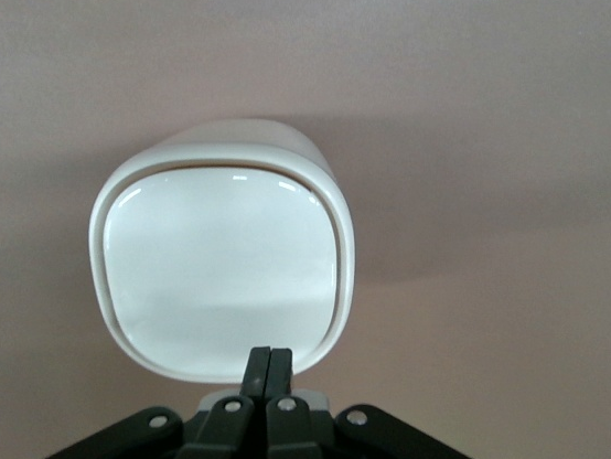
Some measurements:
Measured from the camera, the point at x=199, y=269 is 0.21 m away.
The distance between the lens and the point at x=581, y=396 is 0.41 m.
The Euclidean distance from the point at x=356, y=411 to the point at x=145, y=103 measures 0.27 m.
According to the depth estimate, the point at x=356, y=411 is 0.11 m from the camera.
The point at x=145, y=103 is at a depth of 0.30 m.
